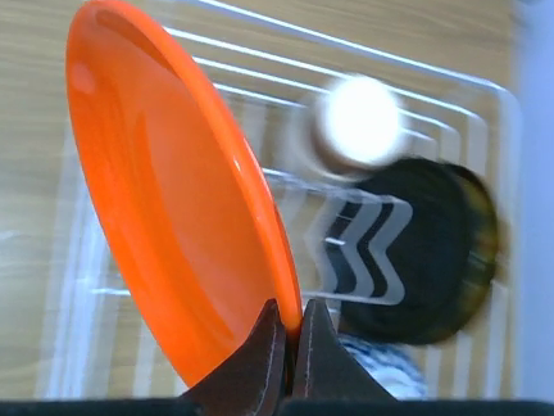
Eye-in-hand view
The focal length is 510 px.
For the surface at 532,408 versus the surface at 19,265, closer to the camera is the surface at 532,408.
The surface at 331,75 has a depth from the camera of 0.479 metres.
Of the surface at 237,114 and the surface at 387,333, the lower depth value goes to the surface at 387,333.
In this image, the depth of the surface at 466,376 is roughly 0.487 metres.
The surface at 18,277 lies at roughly 0.383 metres from the camera.
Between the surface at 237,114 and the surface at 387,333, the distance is 0.224 metres.
